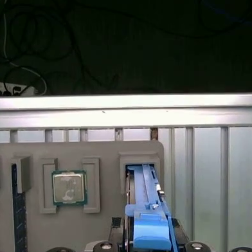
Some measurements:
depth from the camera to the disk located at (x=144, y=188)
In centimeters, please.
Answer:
The depth is 18.7 centimeters.
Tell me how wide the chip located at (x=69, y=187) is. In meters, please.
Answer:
0.035 meters, roughly.
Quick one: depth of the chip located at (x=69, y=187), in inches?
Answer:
It's 10.6 inches away.
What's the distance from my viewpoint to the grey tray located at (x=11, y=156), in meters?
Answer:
That's 0.277 meters.
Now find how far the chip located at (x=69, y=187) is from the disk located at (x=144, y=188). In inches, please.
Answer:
About 4.5 inches apart.
